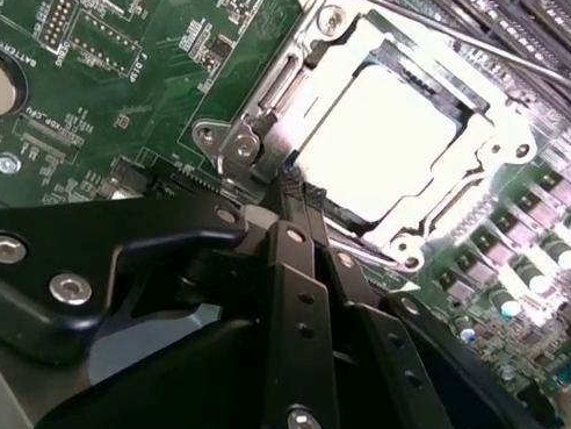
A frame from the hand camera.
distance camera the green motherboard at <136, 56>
About 5.6 in.

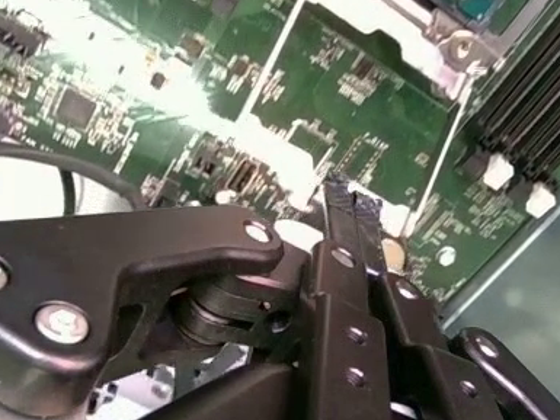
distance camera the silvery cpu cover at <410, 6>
About 7.1 in.

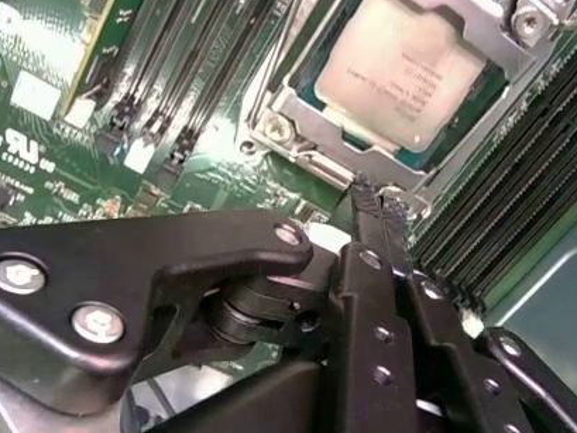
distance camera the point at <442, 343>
About 4.0 in.

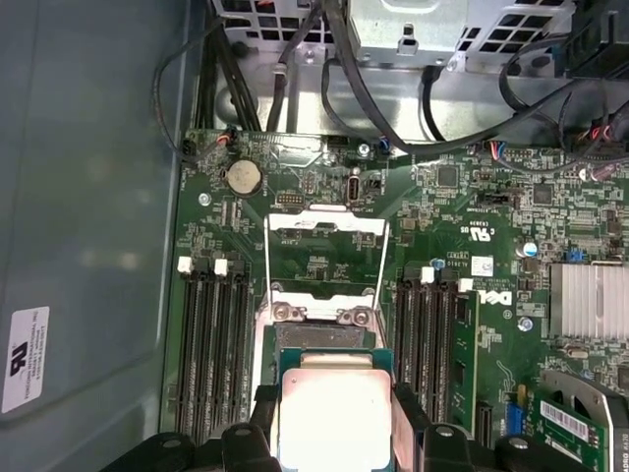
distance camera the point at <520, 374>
About 8.9 in.

